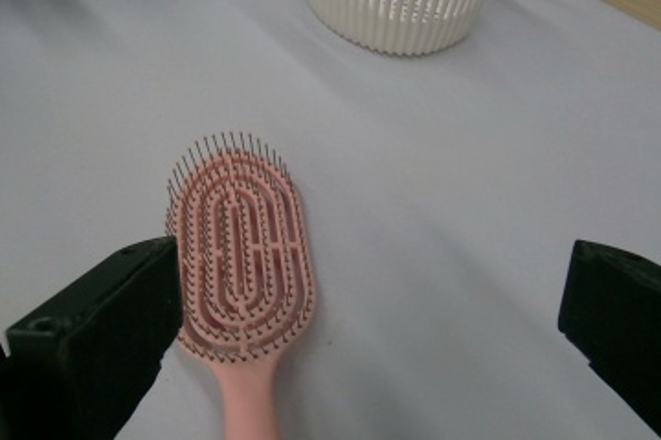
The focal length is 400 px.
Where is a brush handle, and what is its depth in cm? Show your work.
Location: (245, 380)
Opposite edges: (224, 403), (272, 400)
Span in pixels = √((272 − 224)² + (403 − 400)²) = 48 px
Actual span ≈ 1.9 cm
Depth = focal length × actual span ÷ span in pixels = 400 × 1.9 ÷ 48 = 15.8 cm
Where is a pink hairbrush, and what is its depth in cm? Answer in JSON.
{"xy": [234, 222], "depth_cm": 21.4}
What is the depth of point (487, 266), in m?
0.216
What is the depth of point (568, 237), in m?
0.227
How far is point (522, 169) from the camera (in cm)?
25.1
